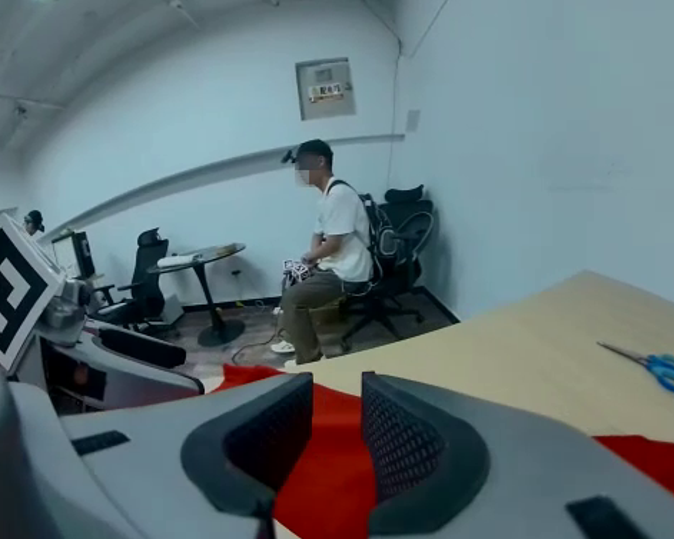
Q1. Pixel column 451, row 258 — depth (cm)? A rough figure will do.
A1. 139

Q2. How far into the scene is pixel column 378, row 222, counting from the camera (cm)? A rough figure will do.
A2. 118

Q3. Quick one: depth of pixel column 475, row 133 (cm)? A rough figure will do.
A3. 90

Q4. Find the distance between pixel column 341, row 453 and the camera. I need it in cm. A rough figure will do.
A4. 14

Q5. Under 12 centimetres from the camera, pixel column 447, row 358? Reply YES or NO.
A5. NO

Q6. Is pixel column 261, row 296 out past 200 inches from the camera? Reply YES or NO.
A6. NO

